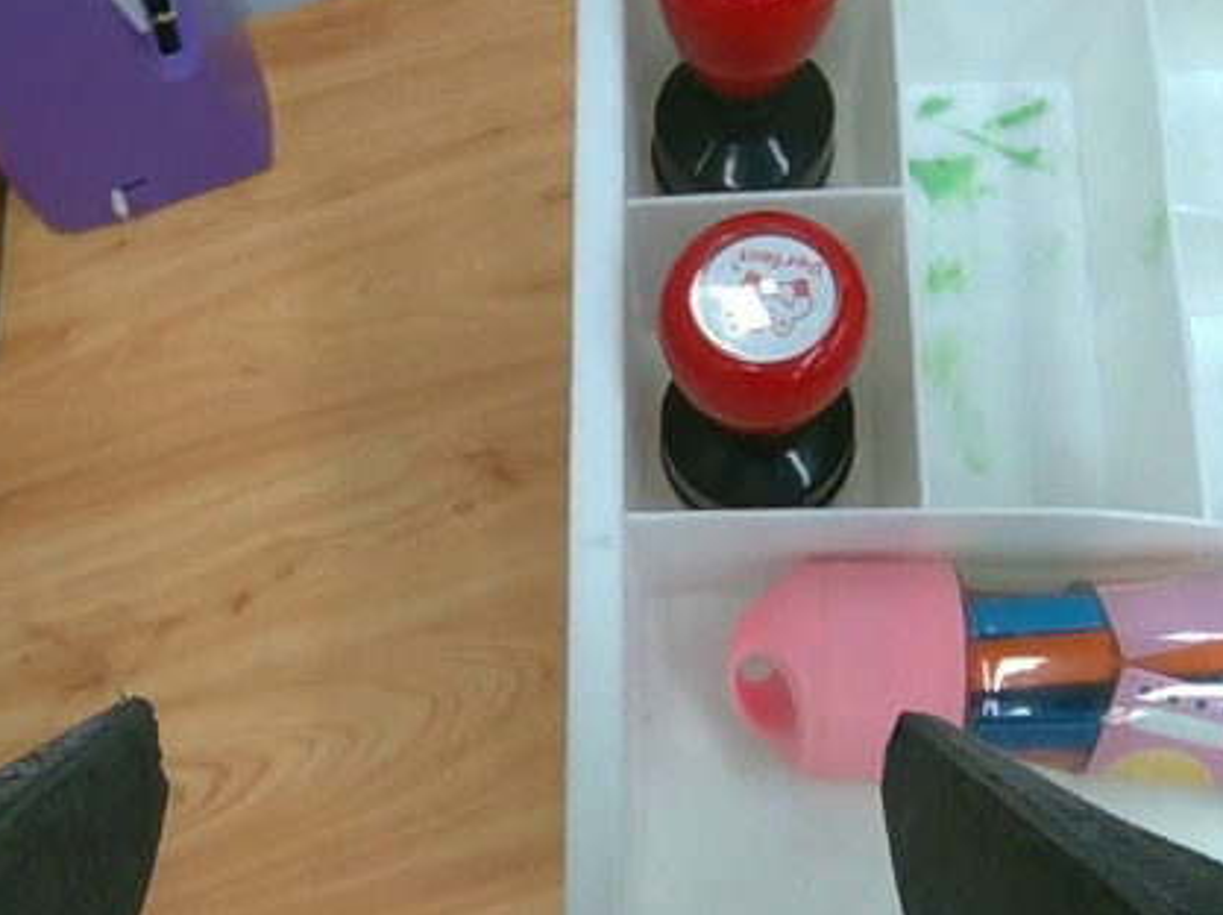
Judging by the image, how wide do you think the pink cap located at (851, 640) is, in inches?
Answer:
~1.7 inches
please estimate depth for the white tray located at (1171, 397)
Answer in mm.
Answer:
~253 millimeters
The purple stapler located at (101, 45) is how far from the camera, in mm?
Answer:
~470 millimeters
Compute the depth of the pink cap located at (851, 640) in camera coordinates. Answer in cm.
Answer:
~22.6 centimeters
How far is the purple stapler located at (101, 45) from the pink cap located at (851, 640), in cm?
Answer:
~39.0 centimeters
